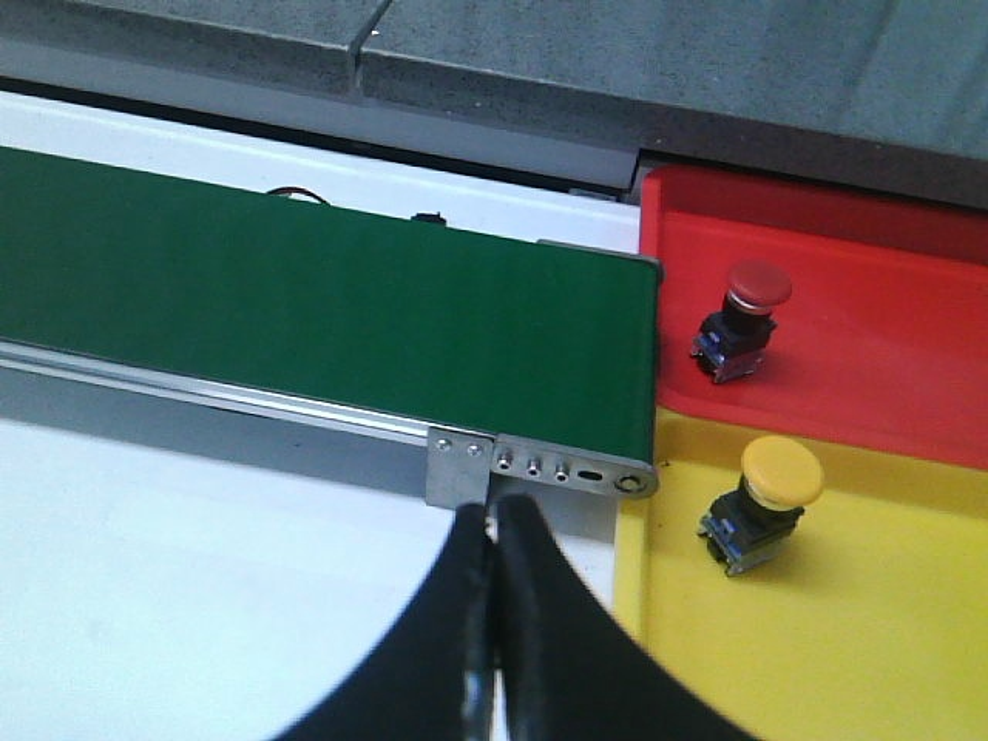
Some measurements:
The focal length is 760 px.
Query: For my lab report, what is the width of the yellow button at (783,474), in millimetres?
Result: approximately 36 mm
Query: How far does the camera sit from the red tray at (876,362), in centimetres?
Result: approximately 51.6 cm
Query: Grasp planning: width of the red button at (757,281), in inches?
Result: approximately 1.4 in
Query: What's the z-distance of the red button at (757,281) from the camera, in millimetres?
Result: approximately 446 mm
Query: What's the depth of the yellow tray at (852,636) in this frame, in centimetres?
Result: approximately 38.4 cm
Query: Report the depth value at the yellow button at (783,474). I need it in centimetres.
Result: approximately 35.5 cm
